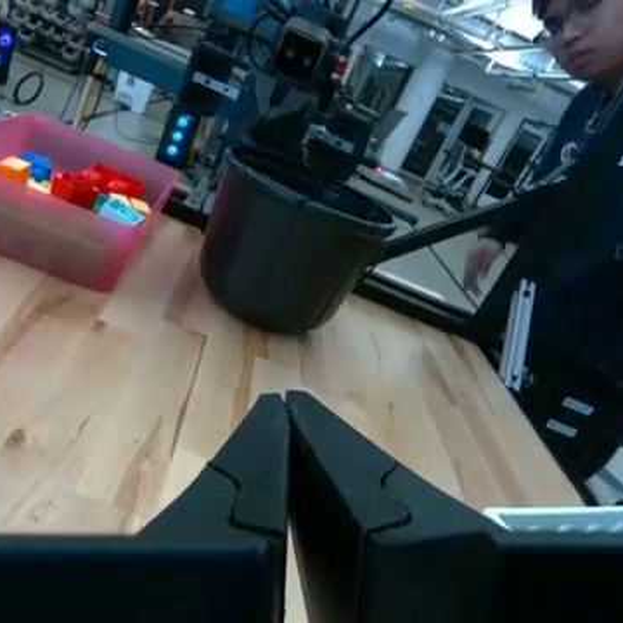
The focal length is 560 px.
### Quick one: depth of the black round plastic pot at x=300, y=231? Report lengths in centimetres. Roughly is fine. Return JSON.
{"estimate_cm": 48}

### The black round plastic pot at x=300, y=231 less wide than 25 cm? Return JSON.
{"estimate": true}

